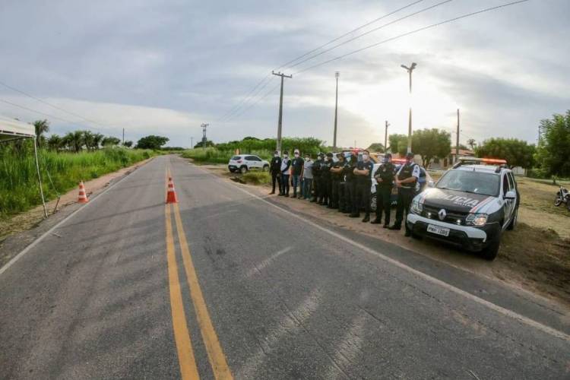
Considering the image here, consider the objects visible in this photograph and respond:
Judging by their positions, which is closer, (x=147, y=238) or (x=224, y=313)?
(x=224, y=313)

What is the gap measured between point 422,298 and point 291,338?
195 centimetres

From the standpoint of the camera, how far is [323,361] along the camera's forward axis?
108 inches

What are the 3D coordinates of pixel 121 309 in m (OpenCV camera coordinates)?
(-1.82, 1.34, 3.59)

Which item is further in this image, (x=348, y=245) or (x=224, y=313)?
(x=348, y=245)

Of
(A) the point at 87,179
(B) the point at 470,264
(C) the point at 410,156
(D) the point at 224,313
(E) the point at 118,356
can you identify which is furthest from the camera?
(A) the point at 87,179

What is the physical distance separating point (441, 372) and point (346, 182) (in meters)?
7.35

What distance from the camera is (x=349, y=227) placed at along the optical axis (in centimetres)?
794

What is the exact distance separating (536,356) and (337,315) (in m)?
1.85

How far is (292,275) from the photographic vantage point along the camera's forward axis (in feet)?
15.2

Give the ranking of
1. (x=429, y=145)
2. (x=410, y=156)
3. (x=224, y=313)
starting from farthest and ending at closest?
(x=429, y=145) → (x=410, y=156) → (x=224, y=313)

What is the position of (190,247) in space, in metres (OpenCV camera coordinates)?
(-1.72, 1.05, 5.85)

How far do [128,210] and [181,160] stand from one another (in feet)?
175

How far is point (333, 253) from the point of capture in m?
5.71

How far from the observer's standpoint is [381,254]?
5785 millimetres

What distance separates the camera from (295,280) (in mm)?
4465

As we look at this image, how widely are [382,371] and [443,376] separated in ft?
1.60

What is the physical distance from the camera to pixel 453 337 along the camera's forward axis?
10.5ft

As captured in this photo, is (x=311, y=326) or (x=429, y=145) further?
(x=429, y=145)

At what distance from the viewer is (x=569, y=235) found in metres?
9.06

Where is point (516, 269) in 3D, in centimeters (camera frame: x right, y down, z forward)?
(400, 137, 555)

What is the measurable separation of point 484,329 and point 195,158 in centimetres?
6504

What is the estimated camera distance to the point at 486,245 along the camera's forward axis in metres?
5.59
